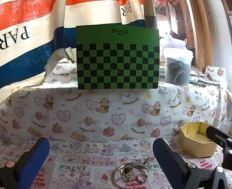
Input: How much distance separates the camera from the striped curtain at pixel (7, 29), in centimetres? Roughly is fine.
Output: The depth is 16 cm.
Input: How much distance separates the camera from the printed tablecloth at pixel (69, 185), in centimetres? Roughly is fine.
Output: The depth is 15 cm.
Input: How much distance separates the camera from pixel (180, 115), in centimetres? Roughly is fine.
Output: The depth is 32 cm.
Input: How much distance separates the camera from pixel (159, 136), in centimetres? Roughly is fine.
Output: The depth is 31 cm.
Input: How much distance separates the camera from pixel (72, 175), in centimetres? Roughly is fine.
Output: The depth is 17 cm.
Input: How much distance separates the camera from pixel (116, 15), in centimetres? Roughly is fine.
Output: The depth is 31 cm.
